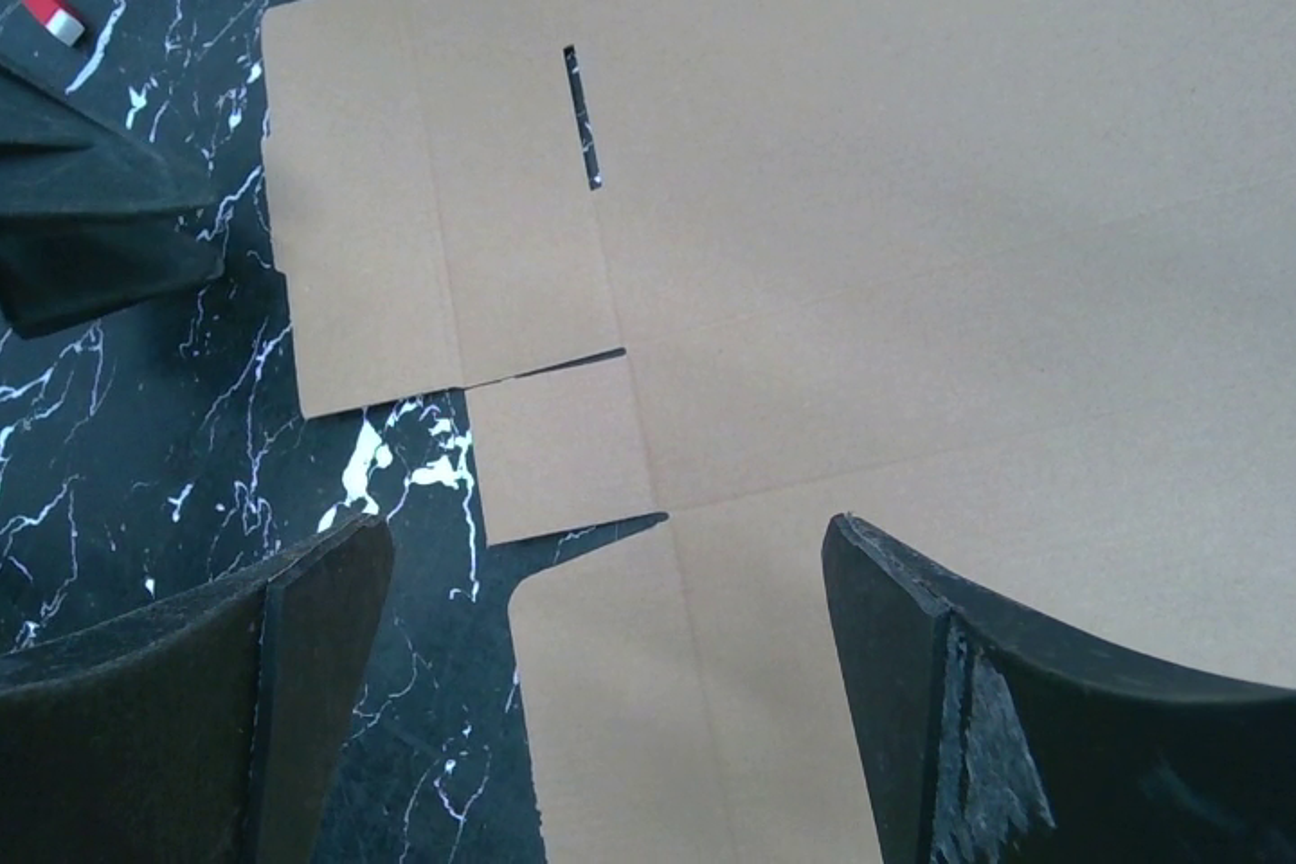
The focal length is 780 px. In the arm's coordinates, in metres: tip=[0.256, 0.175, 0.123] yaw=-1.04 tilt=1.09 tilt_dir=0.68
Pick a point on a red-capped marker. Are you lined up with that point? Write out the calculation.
Red-capped marker: at (71, 35)
Where the gripper would land if lowered straight down: (706, 558)
Gap right in the image ≈ -0.289 m
Gap up in the image ≈ 0.242 m
Image right, in the arm's axes = (cos(yaw), sin(yaw)) = (cos(-1.04), sin(-1.04)) = (0.506, -0.862)
Image up, in the arm's axes = (-sin(yaw), cos(yaw)) = (0.862, 0.506)
Move = gap right × image right + gap up × image up = -0.289 × (0.506, -0.862) + 0.242 × (0.862, 0.506) = (0.062, 0.372) m
Target = tip + move = (0.256, 0.175) + (0.062, 0.372) = (0.318, 0.547) m
Distance to move = √(0.062² + 0.372²) = 0.377 m
Lined up (within 0.02 m)? 0.377 ≥ 0.02, so no
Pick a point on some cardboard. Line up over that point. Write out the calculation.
Cardboard: at (992, 233)
Where the gripper would land if lowered straight down: (706, 558)
Gap right in the image ≈ 0.093 m
Gap up in the image ≈ 0.100 m
Image right, in the arm's axes = (cos(yaw), sin(yaw)) = (cos(-1.04), sin(-1.04)) = (0.506, -0.862)
Image up, in the arm's axes = (-sin(yaw), cos(yaw)) = (0.862, 0.506)
Move = gap right × image right + gap up × image up = 0.093 × (0.506, -0.862) + 0.100 × (0.862, 0.506) = (0.133, -0.030) m
Target = tip + move = (0.256, 0.175) + (0.133, -0.030) = (0.389, 0.145) m
Distance to move = √(0.133² + (-0.030)²) = 0.136 m
Already lined up (within 0.02 m)? 0.136 ≥ 0.02, so no
